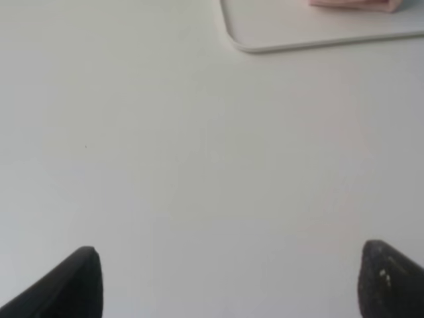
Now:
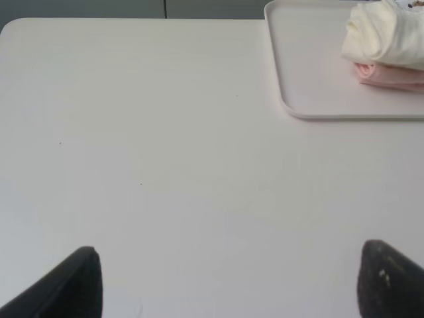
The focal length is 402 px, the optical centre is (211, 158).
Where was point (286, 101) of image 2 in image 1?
[233, 35]
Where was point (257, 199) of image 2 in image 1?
[209, 148]
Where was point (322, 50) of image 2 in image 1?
out of view
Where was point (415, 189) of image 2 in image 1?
[365, 118]
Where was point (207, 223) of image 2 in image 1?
[160, 180]
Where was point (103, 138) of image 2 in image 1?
[37, 98]
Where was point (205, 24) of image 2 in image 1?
out of view
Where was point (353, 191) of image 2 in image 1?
[305, 128]
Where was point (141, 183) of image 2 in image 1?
[85, 145]
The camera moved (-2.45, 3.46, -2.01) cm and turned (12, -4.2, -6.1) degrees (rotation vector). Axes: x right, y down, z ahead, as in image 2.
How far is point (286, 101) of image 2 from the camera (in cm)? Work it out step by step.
Same point in image 1: (233, 35)
Lens distortion: small
With the camera's turn undone = (233, 35) rotated by (-12, 4.2, 6.1) degrees = (269, 126)
Disparity in y = 126 − 101 = 25 px
Pixels from centre = 126 − 158 = -32 px
Depth = (focal length × move down − pixels from centre × move ahead) ÷ disparity = (402 × 3.46 − (-32) × (-2.01)) ÷ 25 = (1390.92 − 64.32) ÷ 25 = 1326.6 ÷ 25 = 53.1 cm
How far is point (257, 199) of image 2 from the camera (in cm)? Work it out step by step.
Same point in image 1: (209, 148)
Lens distortion: small
With the camera's turn undone = (209, 148) rotated by (-12, 4.2, 6.1) degrees = (235, 234)
Disparity in y = 234 − 199 = 35 px
Pixels from centre = 234 − 158 = 76 px
Depth = (focal length × move down − pixels from centre × move ahead) ÷ disparity = (402 × 3.46 − 76 × (-2.01)) ÷ 35 = (1390.92 − (-152.76)) ÷ 35 = 1543.68 ÷ 35 = 44.1 cm
